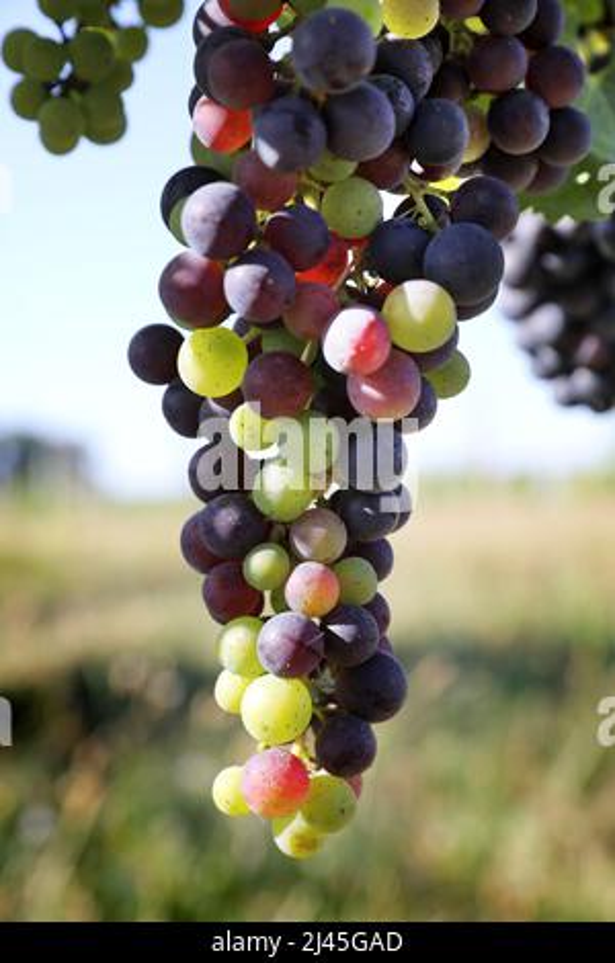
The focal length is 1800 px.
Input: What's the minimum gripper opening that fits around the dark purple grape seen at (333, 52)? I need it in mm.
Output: 14 millimeters wide.
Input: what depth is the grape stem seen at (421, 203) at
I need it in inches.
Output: Its depth is about 12.8 inches.
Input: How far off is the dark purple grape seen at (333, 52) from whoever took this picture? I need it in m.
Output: The depth is 0.289 meters.
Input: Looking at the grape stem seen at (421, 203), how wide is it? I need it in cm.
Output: Probably around 0.2 centimeters.
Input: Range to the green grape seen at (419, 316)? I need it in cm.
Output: Close to 30.7 centimeters.
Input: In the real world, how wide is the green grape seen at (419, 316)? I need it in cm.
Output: My estimate is 1.3 centimeters.
